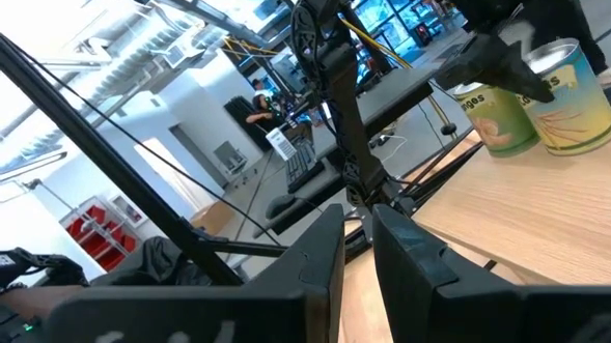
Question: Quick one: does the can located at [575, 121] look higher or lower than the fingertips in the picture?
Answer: Higher.

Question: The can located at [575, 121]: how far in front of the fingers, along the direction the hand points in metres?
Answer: 0.22

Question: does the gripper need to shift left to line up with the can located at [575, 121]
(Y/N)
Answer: N.

